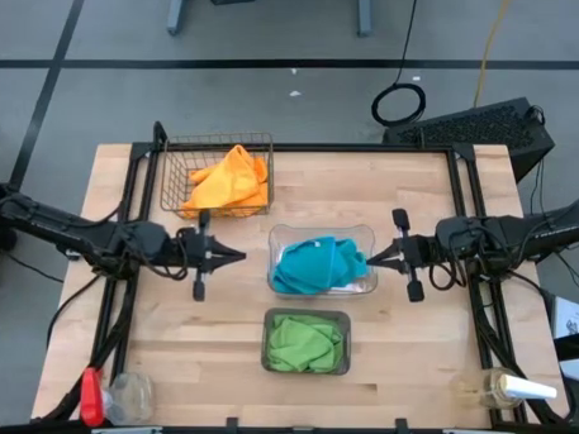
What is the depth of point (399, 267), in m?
0.792
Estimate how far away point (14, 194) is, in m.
0.725
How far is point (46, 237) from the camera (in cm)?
82.3
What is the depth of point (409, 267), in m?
0.797
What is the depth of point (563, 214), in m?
0.729
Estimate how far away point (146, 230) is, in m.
0.709
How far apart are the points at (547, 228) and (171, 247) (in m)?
0.700
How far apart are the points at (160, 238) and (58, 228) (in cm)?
19.9
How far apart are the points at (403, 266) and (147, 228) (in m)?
0.491
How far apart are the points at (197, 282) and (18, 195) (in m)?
0.356
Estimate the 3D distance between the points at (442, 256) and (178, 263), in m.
0.512
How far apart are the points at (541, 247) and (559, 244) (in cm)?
3.3
